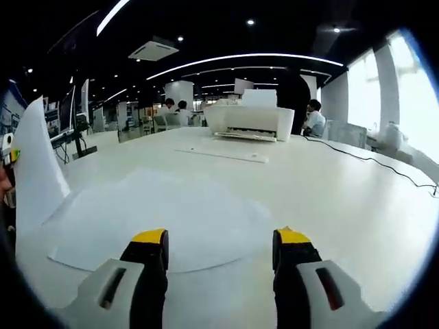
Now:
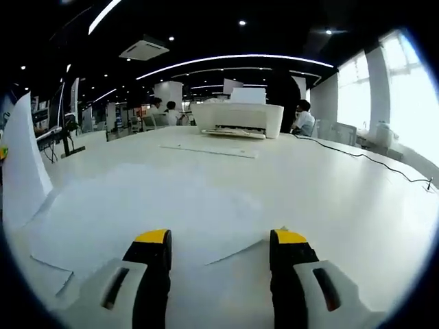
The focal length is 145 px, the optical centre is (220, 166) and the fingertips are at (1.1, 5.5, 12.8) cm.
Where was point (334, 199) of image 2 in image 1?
[341, 203]
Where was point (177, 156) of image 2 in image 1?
[187, 160]
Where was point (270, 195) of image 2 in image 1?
[279, 199]
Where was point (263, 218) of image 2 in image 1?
[272, 221]
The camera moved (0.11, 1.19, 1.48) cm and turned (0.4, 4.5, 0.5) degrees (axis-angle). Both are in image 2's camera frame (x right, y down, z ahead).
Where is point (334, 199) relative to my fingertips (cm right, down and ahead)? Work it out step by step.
Match in image 1: (341, 203)
Lens distortion: too large to triangulate
Estimated depth ~ 16.1 cm
Right of the camera ~ 16.9 cm
Down from the camera ~ 4.8 cm
From the fingertips = (right, down, depth) - fingertips = (16.9, 4.8, 16.1) - (1.1, 5.5, 12.8) = (15.8, -0.7, 3.3) cm
Would closing now pinch that exact spot? no
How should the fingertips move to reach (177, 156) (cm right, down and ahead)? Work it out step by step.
Match in image 1: (187, 160)
Lens distortion: small
Corrected for the turn = (187, 160) rotated by (-0.4, -4.5, -0.5) degrees = (175, 161)
Shift in y = 161 - 156 = 5 px, too small to triangulate
Estimated depth ~ 34.1 cm
Right of the camera ~ -10.4 cm
Down from the camera ~ -2.5 cm
From the fingertips = (right, down, depth) - fingertips = (-10.4, -2.5, 34.1) - (1.1, 5.5, 12.8) = (-11.5, -8.0, 21.3) cm
Would closing now pinch that exact spot? no
